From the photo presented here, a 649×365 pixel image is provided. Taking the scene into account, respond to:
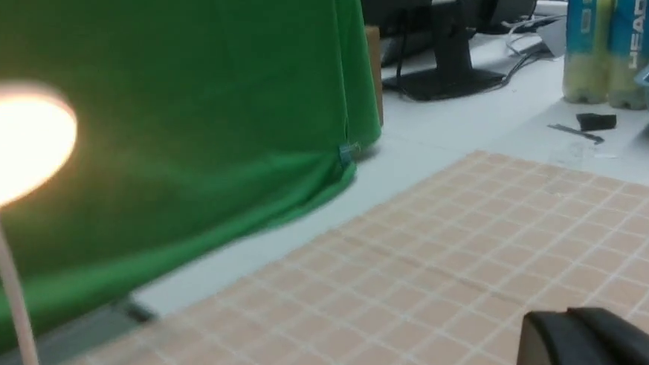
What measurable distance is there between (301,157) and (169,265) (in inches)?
8.24

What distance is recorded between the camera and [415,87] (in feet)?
3.727

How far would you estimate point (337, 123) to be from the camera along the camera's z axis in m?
0.817

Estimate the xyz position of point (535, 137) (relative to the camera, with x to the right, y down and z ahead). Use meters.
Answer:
(0.283, -0.061, 0.909)

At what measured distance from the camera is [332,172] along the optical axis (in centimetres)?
82.2

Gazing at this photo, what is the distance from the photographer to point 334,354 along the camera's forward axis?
53.2 cm

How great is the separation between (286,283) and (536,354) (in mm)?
530

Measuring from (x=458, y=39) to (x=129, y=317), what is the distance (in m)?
0.755

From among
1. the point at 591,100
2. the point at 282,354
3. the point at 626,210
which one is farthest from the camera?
the point at 591,100

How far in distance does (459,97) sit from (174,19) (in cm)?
59.5

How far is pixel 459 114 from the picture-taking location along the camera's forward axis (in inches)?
40.39

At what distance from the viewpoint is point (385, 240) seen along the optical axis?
693 mm

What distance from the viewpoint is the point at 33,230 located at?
57.1 cm

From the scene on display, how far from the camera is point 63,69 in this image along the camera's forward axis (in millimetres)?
550

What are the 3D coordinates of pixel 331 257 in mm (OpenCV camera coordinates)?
(7, 75, 665)

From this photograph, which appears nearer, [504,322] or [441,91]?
[504,322]

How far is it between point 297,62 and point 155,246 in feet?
0.837

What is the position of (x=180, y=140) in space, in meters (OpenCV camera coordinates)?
(-0.142, -0.041, 0.658)

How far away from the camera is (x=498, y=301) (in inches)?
23.02

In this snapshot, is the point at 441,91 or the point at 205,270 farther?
the point at 441,91

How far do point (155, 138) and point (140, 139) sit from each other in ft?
0.052

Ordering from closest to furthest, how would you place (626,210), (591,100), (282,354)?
1. (282,354)
2. (626,210)
3. (591,100)

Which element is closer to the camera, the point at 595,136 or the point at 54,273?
the point at 54,273
